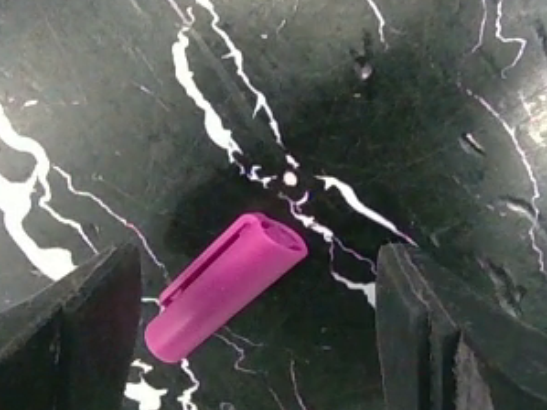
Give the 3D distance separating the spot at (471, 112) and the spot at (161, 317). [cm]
It's about 7.9 centimeters.
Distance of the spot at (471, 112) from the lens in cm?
It's about 13.8 centimeters away.
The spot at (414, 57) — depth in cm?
Maybe 13.6 centimeters.
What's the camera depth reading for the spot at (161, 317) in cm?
16.0 centimeters or so.
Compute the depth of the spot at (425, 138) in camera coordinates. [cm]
It's roughly 14.1 centimeters from the lens.
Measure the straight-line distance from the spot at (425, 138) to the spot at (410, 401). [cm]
Roughly 5.4 centimeters.
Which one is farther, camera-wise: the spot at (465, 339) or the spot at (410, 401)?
The spot at (410, 401) lies farther out.
